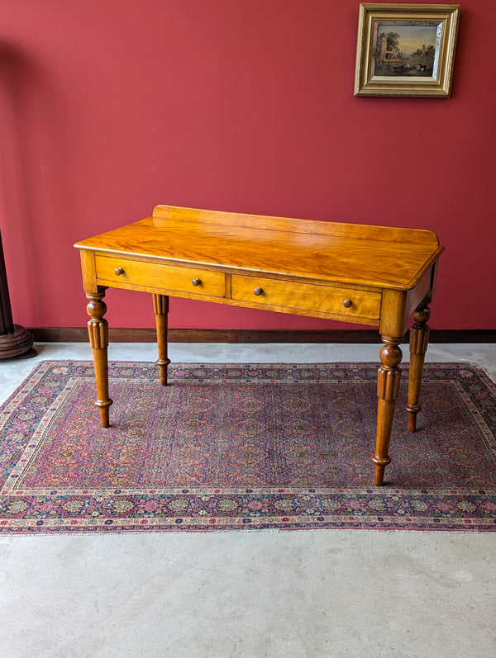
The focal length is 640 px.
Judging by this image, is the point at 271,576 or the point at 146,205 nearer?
the point at 271,576

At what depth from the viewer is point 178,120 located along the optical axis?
375 centimetres

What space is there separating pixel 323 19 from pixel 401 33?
434 millimetres

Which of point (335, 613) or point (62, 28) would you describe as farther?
point (62, 28)

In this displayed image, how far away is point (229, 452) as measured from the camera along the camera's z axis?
9.49 ft

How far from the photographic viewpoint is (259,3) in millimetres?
3529

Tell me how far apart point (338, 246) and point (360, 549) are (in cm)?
126

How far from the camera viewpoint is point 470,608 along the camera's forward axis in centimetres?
203

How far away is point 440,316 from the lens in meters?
4.09

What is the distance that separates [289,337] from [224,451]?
1.38 metres

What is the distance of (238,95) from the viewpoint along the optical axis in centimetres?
369

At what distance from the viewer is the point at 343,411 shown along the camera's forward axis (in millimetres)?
3254

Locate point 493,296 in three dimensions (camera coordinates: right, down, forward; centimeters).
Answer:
(155, -20, 404)

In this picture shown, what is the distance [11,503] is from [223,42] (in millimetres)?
2657

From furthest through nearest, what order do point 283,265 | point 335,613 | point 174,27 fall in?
point 174,27 > point 283,265 > point 335,613

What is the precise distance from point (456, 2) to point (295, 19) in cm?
87

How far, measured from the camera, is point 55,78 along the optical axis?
3680 millimetres

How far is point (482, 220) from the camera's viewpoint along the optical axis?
388 centimetres

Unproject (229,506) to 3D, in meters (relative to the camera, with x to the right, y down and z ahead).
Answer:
(-0.07, 0.70, 2.52)

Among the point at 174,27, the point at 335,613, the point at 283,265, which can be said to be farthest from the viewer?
the point at 174,27

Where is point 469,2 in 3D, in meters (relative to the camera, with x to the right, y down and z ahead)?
(1.20, -1.77, 3.48)

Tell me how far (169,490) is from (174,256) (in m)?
0.96

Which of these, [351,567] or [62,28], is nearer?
[351,567]
